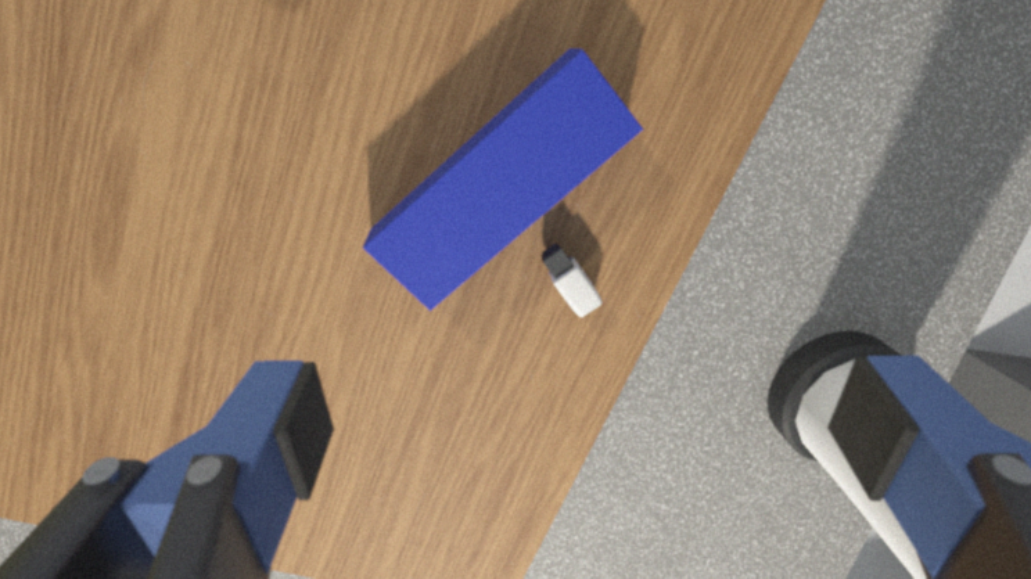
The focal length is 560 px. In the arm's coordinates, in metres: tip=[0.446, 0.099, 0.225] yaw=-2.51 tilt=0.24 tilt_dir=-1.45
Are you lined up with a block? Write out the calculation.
Block: pixel (503, 179)
Where the gripper would land: (500, 179)
Offset right in the picture ≈ 0.001 m
Offset up in the picture ≈ 0.000 m
Picture right, in the arm's axes = (cos(yaw), sin(yaw)) = (cos(-2.51), sin(-2.51)) = (-0.807, -0.590)
Picture up, in the arm's axes = (-sin(yaw), cos(yaw)) = (0.590, -0.807)
Move = offset right × picture right + offset up × picture up = 0.001 × (-0.807, -0.590) + 0.000 × (0.590, -0.807) = (-0.001, -0.001) m
Target = tip + move = (0.446, 0.099) + (-0.001, -0.001) = (0.445, 0.098) m
Length of the move = √((-0.001)² + (-0.001)²) = 0.001 m
Lined up (within 0.02 m)? 0.001 < 0.02, so yes
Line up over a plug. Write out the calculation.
Plug: pixel (571, 280)
Where the gripper would land: (500, 179)
Offset right in the picture ≈ 0.038 m
Offset up in the picture ≈ -0.061 m
Picture right, in the arm's axes = (cos(yaw), sin(yaw)) = (cos(-2.51), sin(-2.51)) = (-0.807, -0.590)
Picture up, in the arm's axes = (-sin(yaw), cos(yaw)) = (0.590, -0.807)
Move = offset right × picture right + offset up × picture up = 0.038 × (-0.807, -0.590) + (-0.061) × (0.590, -0.807) = (-0.067, 0.027) m
Target = tip + move = (0.446, 0.099) + (-0.067, 0.027) = (0.379, 0.126) m
Length of the move = √((-0.067)² + 0.027²) = 0.072 m
Already lined up (within 0.02 m)? 0.072 ≥ 0.02, so no
